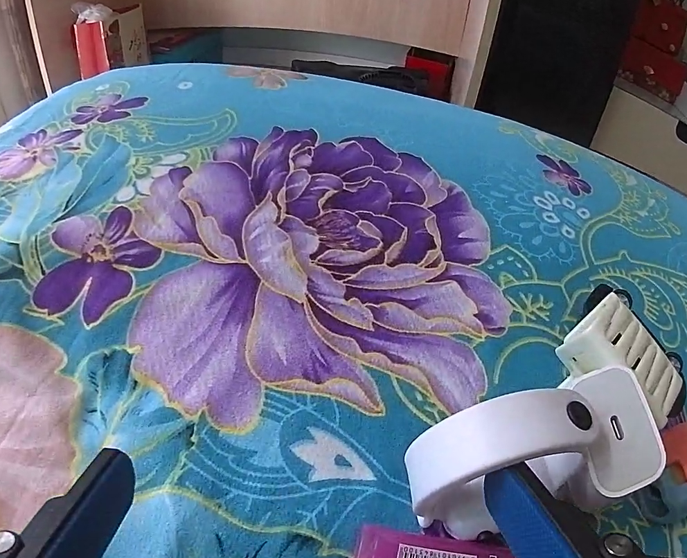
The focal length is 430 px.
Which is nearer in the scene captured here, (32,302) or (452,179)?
(32,302)

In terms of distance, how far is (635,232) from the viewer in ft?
0.838

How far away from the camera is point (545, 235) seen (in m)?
0.235

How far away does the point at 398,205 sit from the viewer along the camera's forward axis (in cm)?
23.7

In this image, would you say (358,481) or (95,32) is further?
(95,32)

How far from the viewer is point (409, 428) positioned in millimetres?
147

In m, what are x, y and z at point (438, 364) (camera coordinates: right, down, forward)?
(0.039, 0.034, 0.168)

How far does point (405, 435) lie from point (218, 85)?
0.321 meters

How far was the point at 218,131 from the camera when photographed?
10.91 inches

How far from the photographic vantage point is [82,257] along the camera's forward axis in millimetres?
180

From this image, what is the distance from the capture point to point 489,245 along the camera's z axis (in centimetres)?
22.3

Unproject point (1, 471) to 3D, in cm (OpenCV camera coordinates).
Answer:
(-12.7, 6.8, 10.8)

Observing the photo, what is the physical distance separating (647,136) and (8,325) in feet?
4.843

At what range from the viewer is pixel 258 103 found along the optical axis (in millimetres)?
312

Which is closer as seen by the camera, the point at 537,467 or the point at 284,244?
the point at 537,467

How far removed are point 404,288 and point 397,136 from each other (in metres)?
0.145

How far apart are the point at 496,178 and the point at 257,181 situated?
15.5 cm

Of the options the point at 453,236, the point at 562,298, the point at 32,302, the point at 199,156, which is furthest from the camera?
the point at 199,156

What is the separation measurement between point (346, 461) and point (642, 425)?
0.333 feet

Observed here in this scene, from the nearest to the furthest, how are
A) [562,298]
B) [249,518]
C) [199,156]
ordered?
1. [249,518]
2. [562,298]
3. [199,156]

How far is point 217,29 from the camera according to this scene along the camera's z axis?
4.542ft

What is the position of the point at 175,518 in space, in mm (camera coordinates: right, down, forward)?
(-53, 76, 113)

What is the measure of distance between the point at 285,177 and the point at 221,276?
0.086 meters
